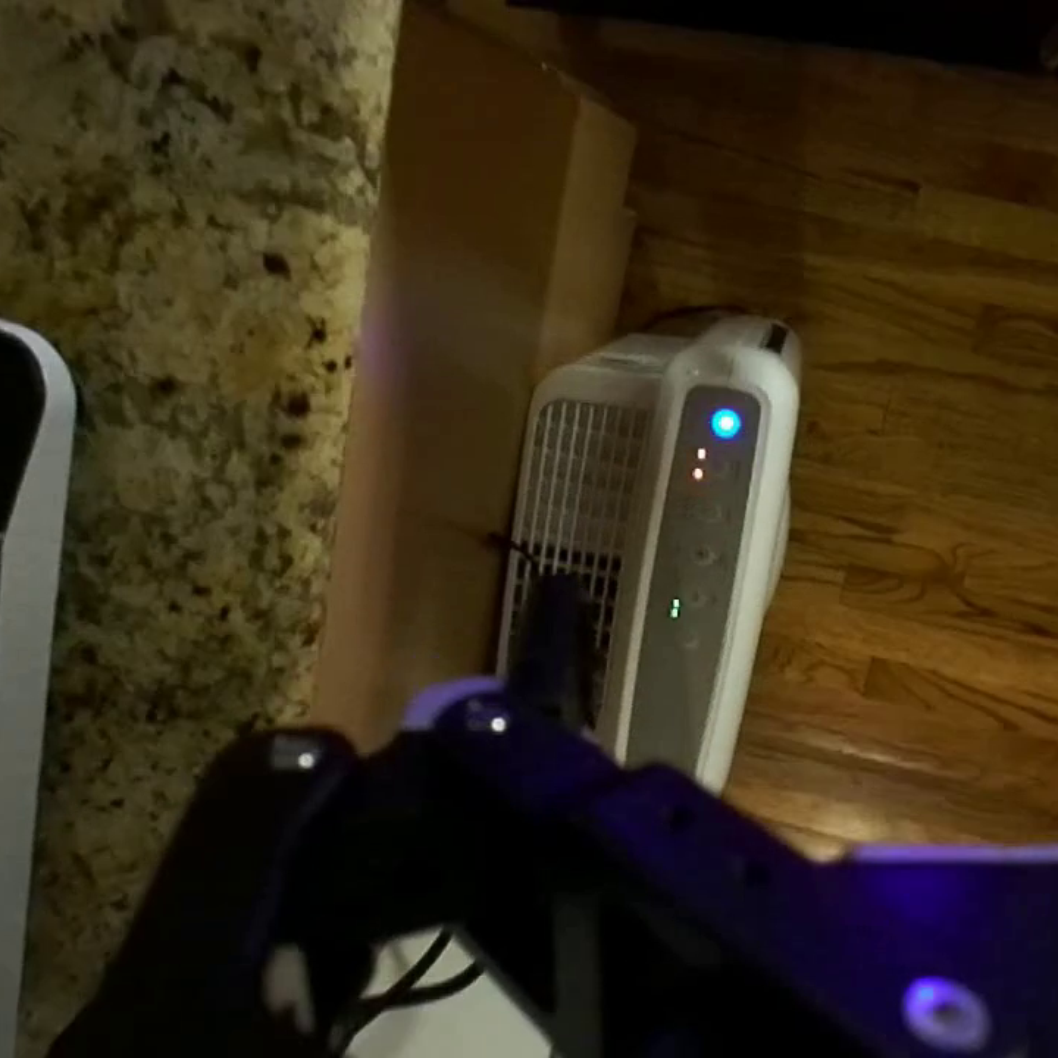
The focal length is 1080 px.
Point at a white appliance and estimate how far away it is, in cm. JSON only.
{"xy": [651, 512], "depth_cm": 88.8}
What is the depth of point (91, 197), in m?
0.395
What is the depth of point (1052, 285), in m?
1.242
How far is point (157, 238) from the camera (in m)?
0.397
